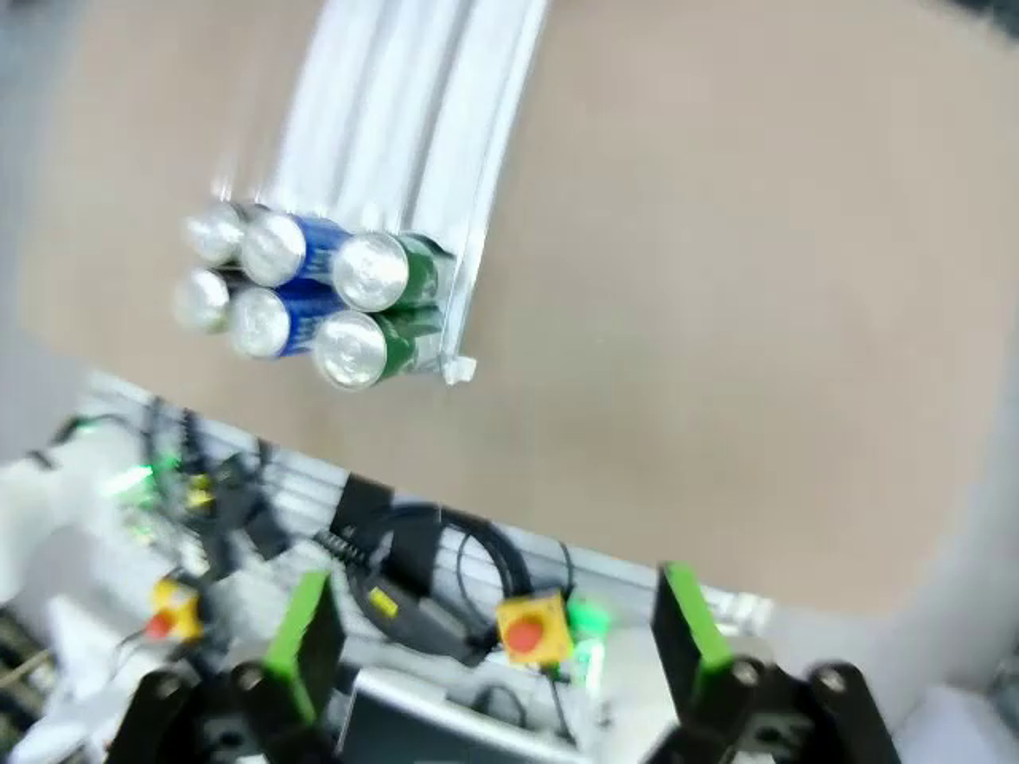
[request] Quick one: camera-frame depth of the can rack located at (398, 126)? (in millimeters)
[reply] 460 millimeters
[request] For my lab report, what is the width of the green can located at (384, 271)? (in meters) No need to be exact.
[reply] 0.05 meters
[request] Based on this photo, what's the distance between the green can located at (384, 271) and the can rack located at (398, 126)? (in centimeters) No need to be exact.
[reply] 20 centimeters
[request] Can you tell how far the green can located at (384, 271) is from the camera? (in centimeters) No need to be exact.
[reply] 34 centimeters
